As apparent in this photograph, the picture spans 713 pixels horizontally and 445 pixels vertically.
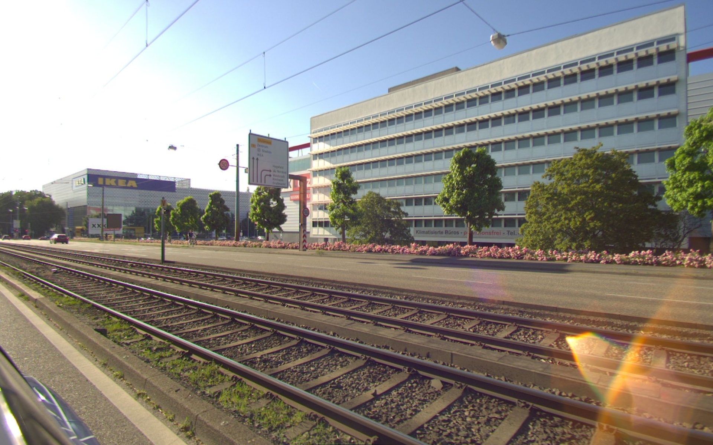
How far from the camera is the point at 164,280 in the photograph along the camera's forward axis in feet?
42.0

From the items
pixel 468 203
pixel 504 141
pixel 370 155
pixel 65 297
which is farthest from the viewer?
pixel 370 155

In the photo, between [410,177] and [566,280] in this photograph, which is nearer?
[566,280]

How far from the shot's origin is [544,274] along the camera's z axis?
13806 mm

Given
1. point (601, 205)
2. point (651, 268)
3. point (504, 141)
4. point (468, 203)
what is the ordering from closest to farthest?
point (651, 268) → point (468, 203) → point (601, 205) → point (504, 141)

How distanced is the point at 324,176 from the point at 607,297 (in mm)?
67934

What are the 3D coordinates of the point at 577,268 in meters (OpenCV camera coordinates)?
(9.41, 1.92, 15.39)

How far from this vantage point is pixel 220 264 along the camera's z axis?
18419mm

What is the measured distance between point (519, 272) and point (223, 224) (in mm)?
39740

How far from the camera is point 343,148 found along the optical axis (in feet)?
234

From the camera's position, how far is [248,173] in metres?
25.4

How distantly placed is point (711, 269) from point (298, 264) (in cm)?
1684

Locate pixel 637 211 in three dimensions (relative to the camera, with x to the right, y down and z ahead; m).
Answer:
(21.58, -0.73, 27.94)

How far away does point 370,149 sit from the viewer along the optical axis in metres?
66.4

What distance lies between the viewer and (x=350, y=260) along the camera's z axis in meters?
22.1

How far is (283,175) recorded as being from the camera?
27.6 meters

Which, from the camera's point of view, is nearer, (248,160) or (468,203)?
(468,203)

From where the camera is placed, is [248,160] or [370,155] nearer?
[248,160]

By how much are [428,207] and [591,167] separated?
2953 cm

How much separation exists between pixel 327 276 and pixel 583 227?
23.9 meters

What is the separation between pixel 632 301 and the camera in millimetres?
8108

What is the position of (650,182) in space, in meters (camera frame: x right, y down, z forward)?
(32.06, -4.04, 39.60)

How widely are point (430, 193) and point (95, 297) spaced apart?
5224 centimetres
